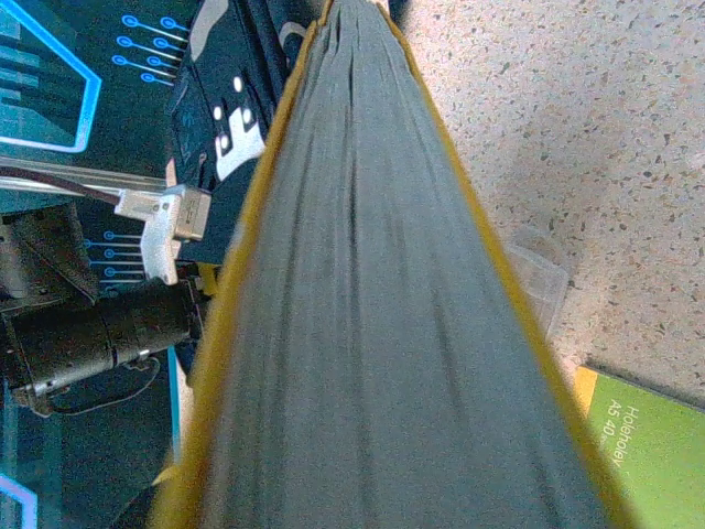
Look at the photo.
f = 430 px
Which has more distance from the camera: pixel (661, 100) or pixel (56, 462)? Answer: pixel (661, 100)
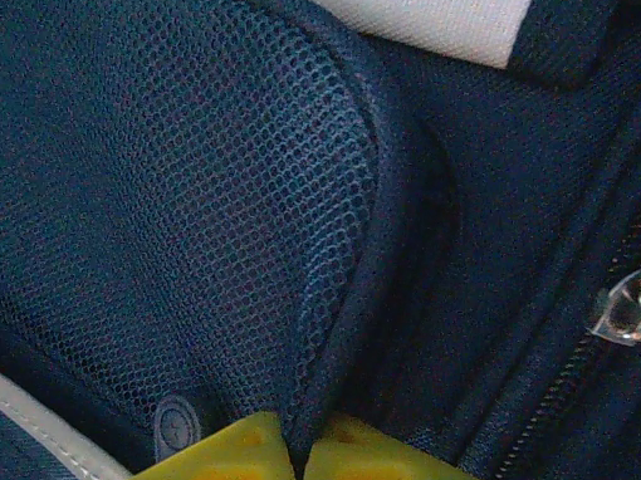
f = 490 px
Which has more distance from the camera: pixel (27, 406) or pixel (385, 209)? Answer: pixel (27, 406)
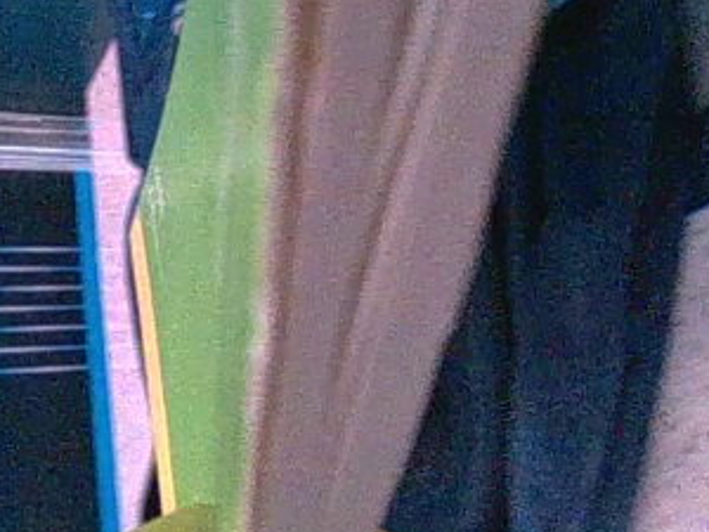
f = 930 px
Which has more distance from the camera: pixel (43, 62) or pixel (547, 98)? Answer: pixel (43, 62)
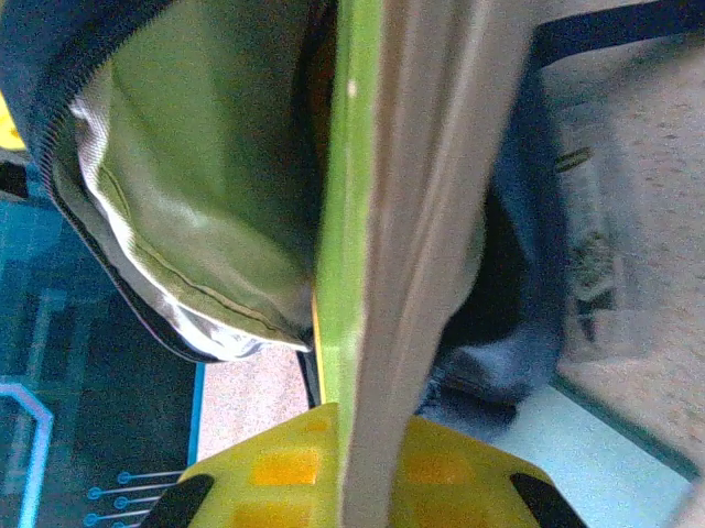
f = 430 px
Which has more distance from the camera: pixel (603, 410) or pixel (88, 410)? Answer: pixel (88, 410)
